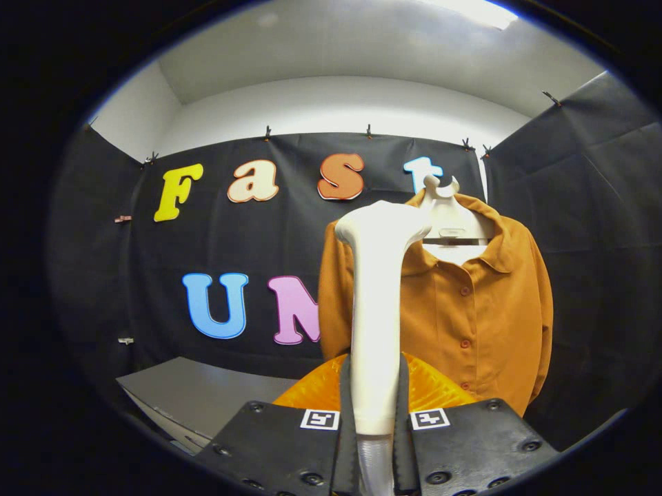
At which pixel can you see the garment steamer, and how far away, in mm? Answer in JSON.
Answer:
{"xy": [375, 303], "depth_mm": 126}

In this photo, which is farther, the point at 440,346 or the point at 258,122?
the point at 258,122

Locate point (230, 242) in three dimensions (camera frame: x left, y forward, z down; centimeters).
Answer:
(41.7, 87.0, -3.1)

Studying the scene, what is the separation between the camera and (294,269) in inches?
33.76

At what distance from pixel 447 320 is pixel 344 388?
274 mm

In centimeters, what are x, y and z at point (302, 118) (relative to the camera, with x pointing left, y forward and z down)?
(19.7, 104.2, -80.3)

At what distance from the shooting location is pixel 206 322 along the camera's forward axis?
79.8 centimetres

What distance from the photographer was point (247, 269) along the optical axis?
0.851 metres

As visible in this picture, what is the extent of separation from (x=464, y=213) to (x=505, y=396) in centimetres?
43.1

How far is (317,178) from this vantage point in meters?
0.946

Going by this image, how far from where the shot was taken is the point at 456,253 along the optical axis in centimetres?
31.8

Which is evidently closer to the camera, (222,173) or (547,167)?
(547,167)

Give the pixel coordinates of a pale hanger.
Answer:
(451, 224)

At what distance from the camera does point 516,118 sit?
118.2 centimetres

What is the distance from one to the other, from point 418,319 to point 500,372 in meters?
0.218

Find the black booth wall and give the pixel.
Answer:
[592, 207]

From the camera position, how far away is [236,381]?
18.57 inches

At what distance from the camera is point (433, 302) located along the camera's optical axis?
306 mm

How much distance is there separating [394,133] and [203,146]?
1.040 metres

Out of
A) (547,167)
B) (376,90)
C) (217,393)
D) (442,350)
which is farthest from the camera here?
(376,90)
